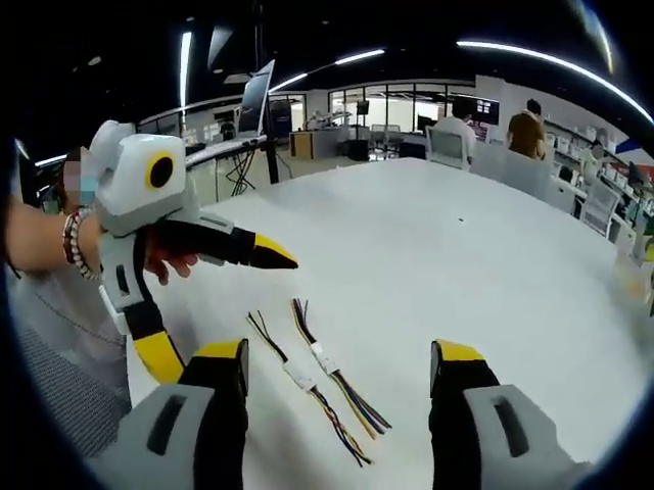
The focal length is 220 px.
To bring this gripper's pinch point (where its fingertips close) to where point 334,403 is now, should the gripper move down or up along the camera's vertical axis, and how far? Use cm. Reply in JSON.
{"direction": "down", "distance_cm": 6.5}

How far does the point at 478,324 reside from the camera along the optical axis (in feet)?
0.611

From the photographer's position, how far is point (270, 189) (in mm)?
592

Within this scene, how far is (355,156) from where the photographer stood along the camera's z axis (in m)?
4.553

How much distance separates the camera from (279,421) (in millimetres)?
122

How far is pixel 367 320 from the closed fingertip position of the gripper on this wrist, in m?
0.084

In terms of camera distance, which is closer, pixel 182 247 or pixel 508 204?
pixel 182 247

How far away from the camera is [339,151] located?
4.785m

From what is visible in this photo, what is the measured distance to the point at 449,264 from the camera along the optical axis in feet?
0.899

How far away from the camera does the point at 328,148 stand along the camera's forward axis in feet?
15.248

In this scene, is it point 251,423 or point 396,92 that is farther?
point 396,92

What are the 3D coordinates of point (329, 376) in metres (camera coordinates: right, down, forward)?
(-0.005, 0.107, 0.158)

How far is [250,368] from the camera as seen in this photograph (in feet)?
0.531

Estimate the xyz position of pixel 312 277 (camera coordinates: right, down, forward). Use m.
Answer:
(-0.028, 0.035, 0.266)

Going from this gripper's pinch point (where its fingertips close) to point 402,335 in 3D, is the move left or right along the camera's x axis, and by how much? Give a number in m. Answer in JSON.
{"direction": "right", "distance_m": 0.053}

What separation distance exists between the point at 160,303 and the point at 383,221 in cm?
39.2

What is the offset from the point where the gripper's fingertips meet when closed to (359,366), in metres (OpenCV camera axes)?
(0.009, 0.046, 0.037)

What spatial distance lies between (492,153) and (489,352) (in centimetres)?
111.6

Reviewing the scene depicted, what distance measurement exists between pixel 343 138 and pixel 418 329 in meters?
5.234

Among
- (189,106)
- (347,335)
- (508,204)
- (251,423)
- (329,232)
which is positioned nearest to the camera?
(251,423)

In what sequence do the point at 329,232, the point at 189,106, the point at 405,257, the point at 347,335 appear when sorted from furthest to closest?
1. the point at 189,106
2. the point at 329,232
3. the point at 405,257
4. the point at 347,335

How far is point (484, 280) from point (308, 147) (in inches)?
195.75

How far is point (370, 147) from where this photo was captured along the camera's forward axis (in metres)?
4.685

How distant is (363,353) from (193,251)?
0.175 metres

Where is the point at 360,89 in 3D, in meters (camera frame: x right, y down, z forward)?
(0.696, -4.411, 4.761)

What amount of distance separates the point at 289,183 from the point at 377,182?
0.866 feet
